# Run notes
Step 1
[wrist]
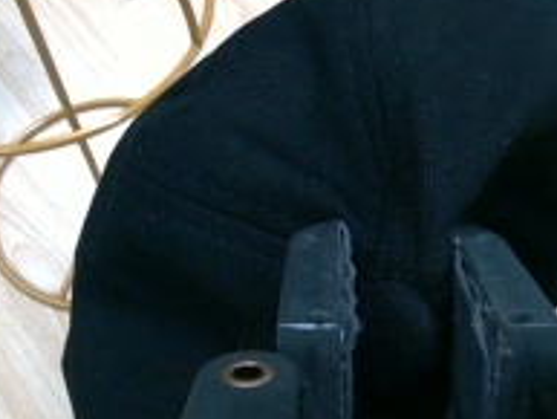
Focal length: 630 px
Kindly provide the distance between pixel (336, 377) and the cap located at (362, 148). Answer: 5.2 cm
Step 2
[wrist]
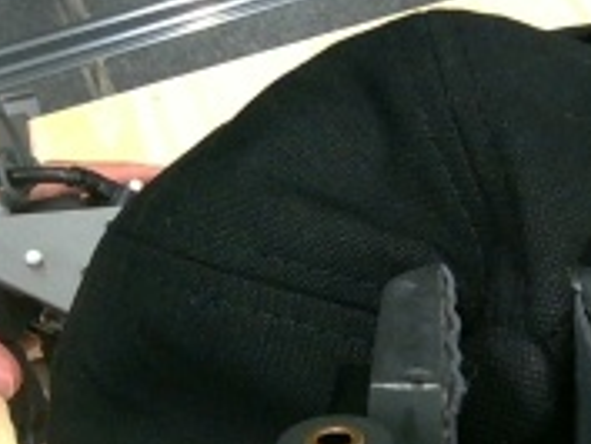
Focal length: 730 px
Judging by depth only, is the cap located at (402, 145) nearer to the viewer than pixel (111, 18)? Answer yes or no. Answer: yes
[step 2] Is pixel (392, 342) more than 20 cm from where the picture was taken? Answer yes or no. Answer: no
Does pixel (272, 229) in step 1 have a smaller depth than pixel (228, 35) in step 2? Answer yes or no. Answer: yes
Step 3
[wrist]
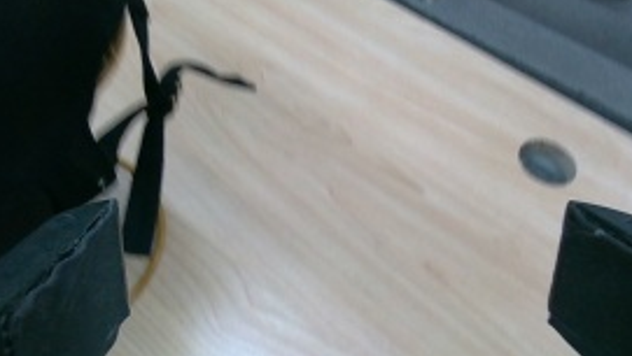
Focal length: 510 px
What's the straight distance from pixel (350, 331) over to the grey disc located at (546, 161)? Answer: 23.5 cm
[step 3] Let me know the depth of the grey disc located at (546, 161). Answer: 44.1 cm
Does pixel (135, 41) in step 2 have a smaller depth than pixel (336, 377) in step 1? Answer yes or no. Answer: no
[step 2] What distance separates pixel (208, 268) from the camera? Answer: 11.9 cm
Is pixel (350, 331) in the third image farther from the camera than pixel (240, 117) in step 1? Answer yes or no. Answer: yes
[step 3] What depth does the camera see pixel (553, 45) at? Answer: 152.9 cm
